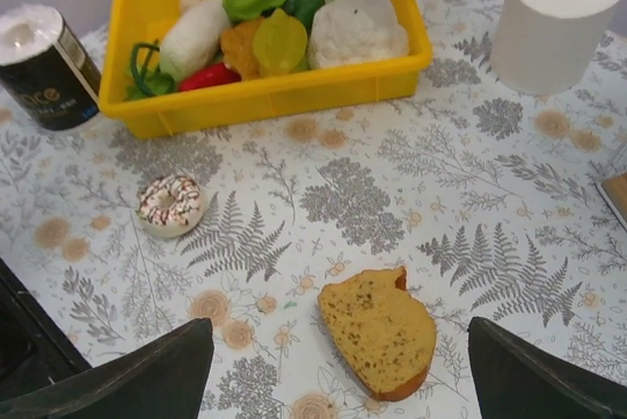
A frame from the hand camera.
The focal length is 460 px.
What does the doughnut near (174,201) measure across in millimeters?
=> 69 mm
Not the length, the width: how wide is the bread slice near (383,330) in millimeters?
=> 83 mm
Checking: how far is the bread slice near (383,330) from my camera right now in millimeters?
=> 397 mm
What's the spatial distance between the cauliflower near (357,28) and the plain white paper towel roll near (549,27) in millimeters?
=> 196 mm
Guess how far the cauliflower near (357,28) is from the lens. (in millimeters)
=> 481 mm
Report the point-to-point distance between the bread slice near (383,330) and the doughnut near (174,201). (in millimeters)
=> 255 mm
